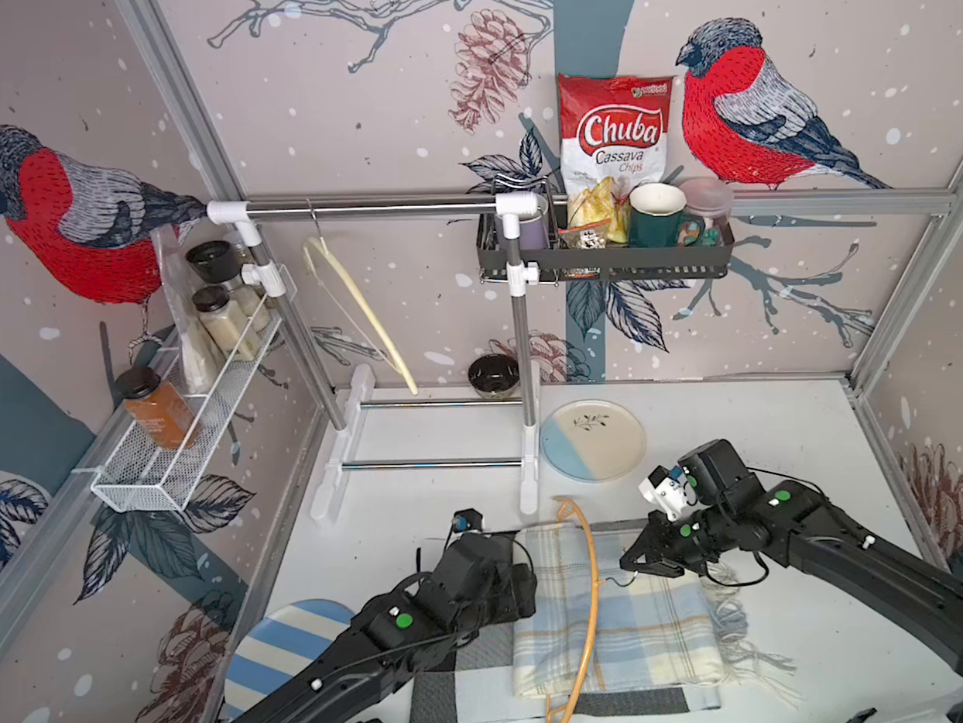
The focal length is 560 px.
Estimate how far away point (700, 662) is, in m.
0.801
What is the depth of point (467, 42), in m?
0.804
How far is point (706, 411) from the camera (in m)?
1.199
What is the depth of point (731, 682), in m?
0.817
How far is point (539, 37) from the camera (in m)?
0.799
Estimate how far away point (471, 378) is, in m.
1.186
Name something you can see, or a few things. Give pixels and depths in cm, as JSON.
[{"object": "pink lidded jar", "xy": [710, 199], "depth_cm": 85.8}, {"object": "dark green mug", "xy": [659, 214], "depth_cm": 81.3}, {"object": "small snack packet", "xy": [584, 235], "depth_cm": 85.9}, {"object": "red Chuba chips bag", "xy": [614, 131], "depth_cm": 79.8}, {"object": "purple cup", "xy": [535, 232], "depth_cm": 83.3}, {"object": "clear plastic bag", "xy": [203, 371], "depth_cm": 72.4}]
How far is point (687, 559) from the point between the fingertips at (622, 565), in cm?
11.1
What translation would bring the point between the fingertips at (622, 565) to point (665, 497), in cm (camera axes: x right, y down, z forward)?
5.8, -9.5, -0.9
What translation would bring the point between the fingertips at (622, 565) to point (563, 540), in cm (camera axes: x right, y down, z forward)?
-8.1, -0.5, 14.9
